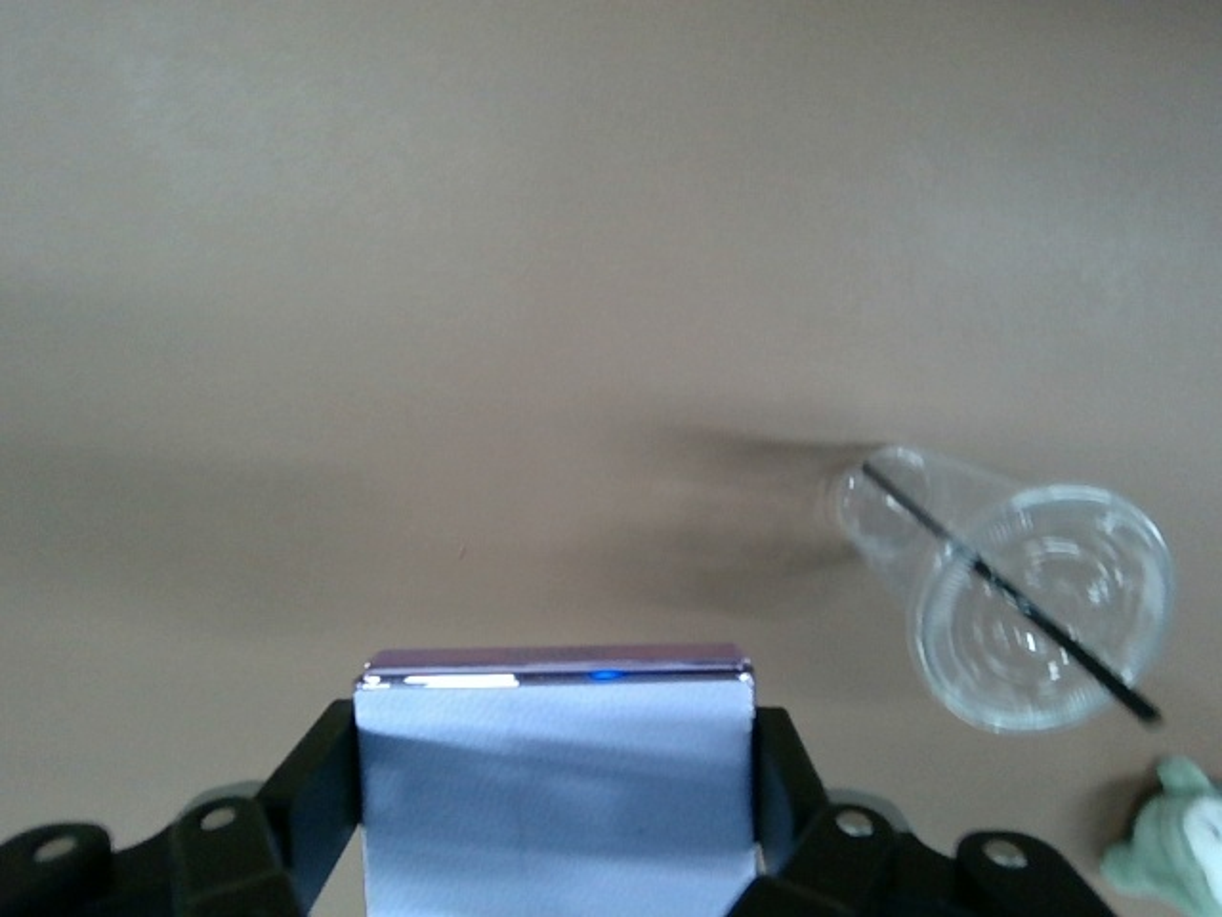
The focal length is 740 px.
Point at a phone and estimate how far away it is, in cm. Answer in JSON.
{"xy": [558, 782], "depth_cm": 13.5}
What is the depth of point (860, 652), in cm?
43.3
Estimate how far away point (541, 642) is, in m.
0.417
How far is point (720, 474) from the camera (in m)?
0.399
